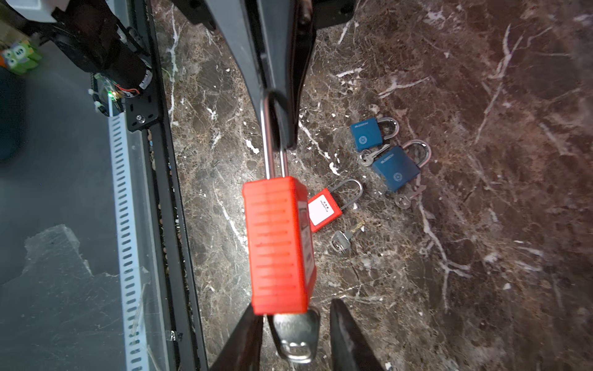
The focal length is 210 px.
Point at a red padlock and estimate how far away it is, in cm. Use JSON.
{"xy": [324, 209], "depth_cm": 27.3}
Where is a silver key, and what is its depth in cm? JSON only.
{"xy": [367, 157], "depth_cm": 28.9}
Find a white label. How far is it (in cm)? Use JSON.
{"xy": [303, 220], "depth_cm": 8.5}
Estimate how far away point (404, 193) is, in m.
0.28
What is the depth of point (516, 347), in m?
0.22
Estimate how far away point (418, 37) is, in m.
0.31
